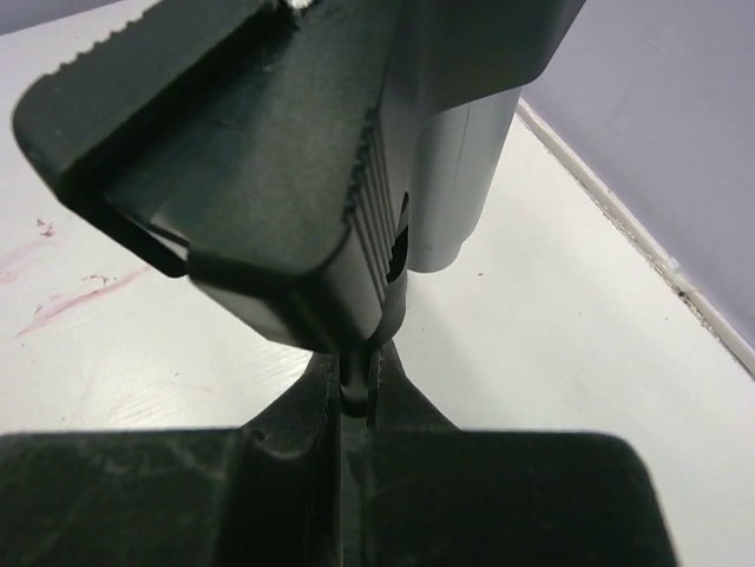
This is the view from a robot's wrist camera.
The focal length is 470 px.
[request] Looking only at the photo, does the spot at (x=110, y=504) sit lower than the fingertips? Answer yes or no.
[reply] Yes
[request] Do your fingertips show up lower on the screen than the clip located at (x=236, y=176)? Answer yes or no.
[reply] Yes
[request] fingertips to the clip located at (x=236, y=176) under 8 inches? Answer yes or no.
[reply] Yes
